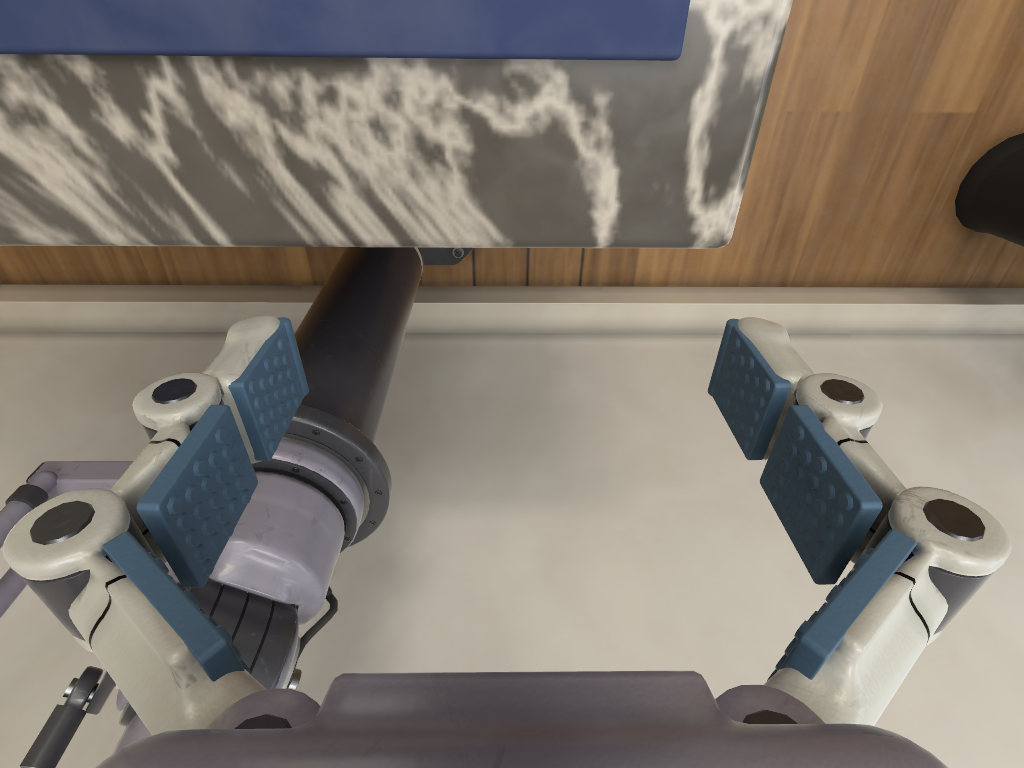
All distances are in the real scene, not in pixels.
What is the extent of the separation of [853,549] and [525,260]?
1242 mm

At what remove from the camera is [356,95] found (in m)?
0.315

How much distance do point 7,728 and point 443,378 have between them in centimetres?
79.3

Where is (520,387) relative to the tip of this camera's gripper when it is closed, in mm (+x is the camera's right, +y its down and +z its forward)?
(18, 15, 988)

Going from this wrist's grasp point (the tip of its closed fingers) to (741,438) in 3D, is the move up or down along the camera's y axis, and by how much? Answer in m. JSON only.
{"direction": "down", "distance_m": 0.021}

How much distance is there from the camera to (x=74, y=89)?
1.022ft

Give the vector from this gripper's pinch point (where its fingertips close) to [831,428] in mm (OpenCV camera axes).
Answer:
(59, 16, -40)

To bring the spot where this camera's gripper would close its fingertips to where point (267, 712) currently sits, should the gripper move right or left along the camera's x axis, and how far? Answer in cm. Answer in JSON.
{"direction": "left", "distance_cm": 2.6}

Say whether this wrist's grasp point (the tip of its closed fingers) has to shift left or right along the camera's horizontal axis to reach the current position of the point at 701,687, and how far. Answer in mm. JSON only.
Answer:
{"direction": "right", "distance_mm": 19}

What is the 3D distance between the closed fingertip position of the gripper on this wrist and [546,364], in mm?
1061

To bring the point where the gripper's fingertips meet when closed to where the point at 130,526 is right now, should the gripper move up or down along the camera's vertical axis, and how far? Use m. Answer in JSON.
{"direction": "down", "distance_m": 0.030}

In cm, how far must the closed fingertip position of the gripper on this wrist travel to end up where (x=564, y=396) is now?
97.1

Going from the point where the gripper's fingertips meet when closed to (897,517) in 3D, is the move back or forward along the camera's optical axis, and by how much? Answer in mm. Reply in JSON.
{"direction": "back", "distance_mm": 56}

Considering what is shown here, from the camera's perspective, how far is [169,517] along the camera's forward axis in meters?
0.087

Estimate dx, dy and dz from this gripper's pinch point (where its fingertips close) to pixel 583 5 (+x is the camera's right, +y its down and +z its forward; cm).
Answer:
(3.8, -19.1, 14.5)

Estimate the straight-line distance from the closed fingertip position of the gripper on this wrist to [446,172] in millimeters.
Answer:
241

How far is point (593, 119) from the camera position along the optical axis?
1.064ft

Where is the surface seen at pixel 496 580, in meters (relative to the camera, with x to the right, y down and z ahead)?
(-0.022, 0.276, 0.761)

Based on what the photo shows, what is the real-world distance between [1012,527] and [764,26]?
94.2 centimetres

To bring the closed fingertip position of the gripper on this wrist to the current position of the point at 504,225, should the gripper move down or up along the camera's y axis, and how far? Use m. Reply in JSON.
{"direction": "up", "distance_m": 0.098}
